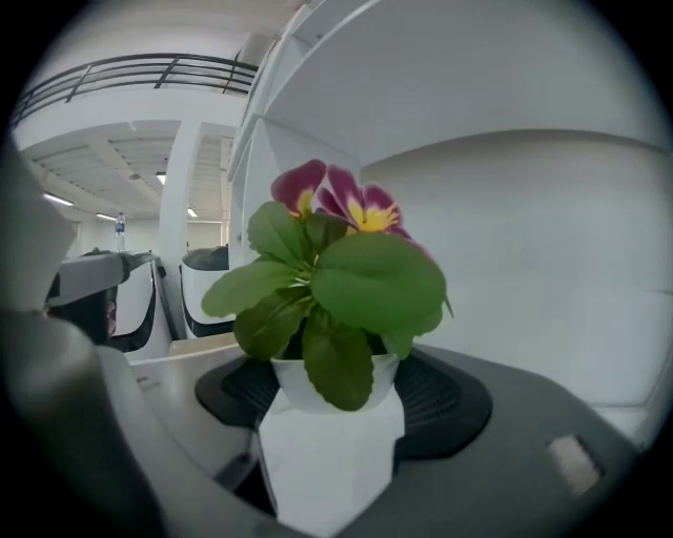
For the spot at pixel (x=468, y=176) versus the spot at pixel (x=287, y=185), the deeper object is the spot at pixel (x=468, y=176).
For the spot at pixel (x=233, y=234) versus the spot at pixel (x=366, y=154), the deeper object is the spot at pixel (x=233, y=234).
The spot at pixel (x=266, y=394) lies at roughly 0.064 m from the camera.
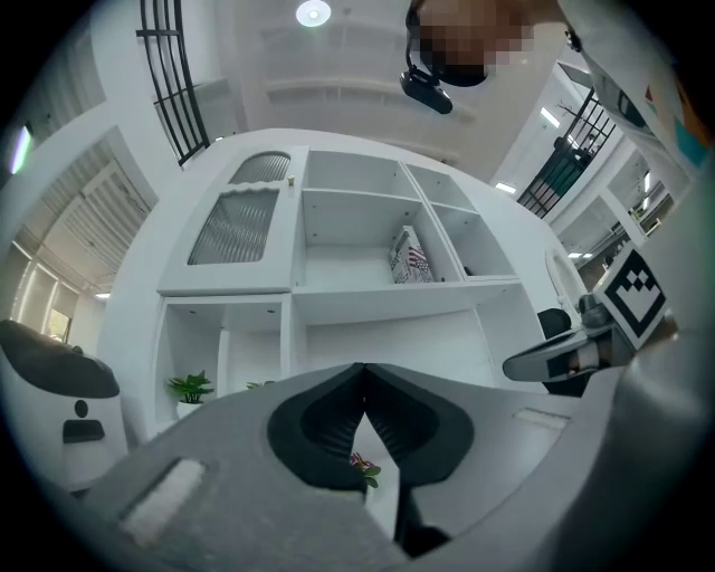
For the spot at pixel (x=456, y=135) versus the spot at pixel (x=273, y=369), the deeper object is the spot at pixel (x=456, y=135).
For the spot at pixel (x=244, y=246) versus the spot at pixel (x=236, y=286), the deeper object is the spot at pixel (x=244, y=246).
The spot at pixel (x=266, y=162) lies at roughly 0.479 m from the camera.
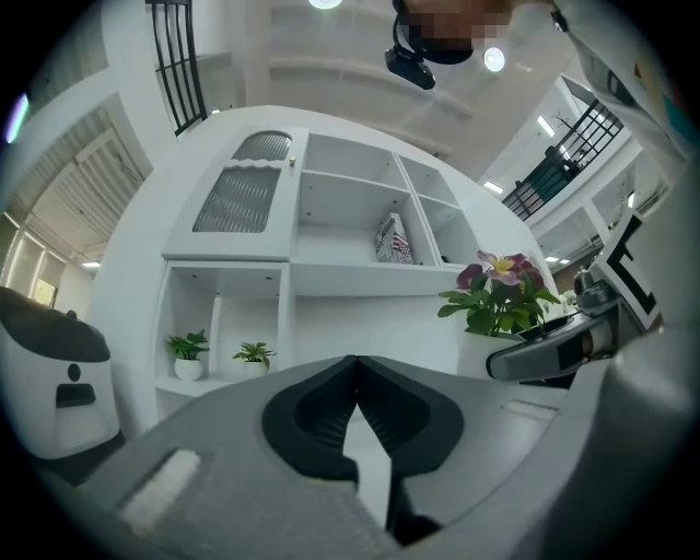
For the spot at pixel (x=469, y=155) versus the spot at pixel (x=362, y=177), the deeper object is the spot at pixel (x=469, y=155).
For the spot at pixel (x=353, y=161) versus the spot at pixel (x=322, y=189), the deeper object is the spot at pixel (x=353, y=161).
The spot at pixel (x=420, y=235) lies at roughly 0.509 m from the camera.
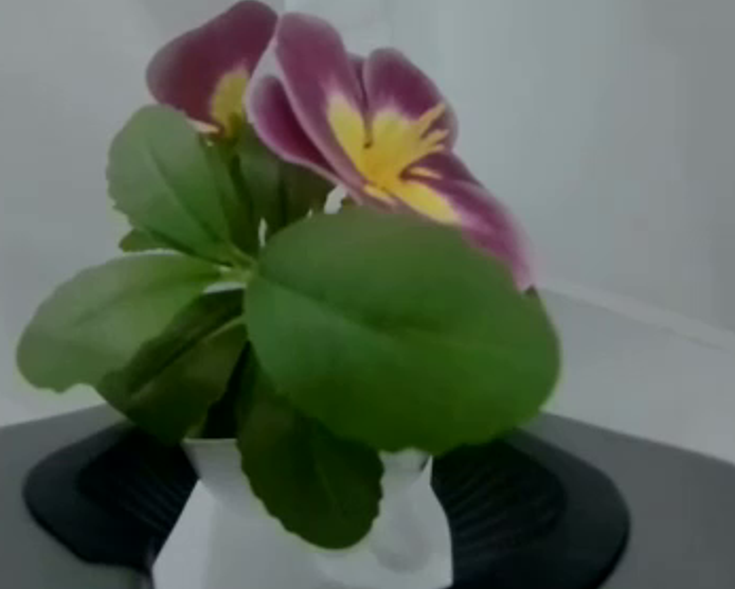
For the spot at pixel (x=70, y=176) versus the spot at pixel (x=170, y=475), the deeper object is the spot at pixel (x=70, y=176).
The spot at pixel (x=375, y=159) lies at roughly 0.084 m from the camera.
